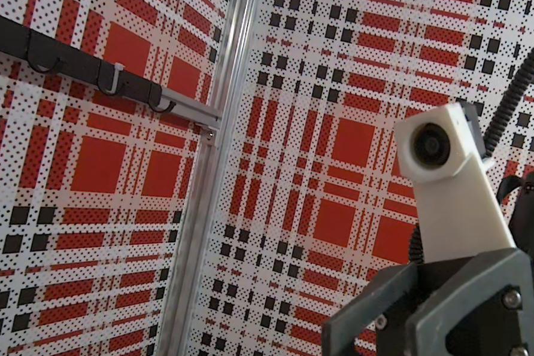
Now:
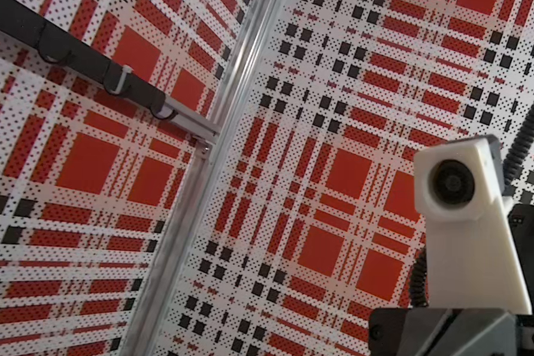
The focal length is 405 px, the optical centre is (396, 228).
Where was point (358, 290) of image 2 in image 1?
[374, 257]
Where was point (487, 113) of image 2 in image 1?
[489, 61]
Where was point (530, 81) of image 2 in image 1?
[531, 21]
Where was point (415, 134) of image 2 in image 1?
[416, 94]
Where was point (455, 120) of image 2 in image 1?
[456, 73]
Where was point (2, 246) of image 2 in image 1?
[32, 253]
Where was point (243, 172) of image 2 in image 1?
[249, 153]
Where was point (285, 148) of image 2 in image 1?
[287, 124]
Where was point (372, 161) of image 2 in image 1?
[375, 127]
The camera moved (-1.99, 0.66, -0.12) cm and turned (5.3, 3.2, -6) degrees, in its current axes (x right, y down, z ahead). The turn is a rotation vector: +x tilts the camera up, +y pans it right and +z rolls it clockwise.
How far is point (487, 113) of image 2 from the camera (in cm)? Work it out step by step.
In image 1: (489, 61)
Lens distortion: small, but non-square pixels can throw off triangulation
Depth by eye ≈ 71.8 cm
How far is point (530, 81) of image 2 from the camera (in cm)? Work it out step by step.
In image 1: (531, 21)
Lens distortion: small, but non-square pixels can throw off triangulation
Depth by eye ≈ 71.4 cm
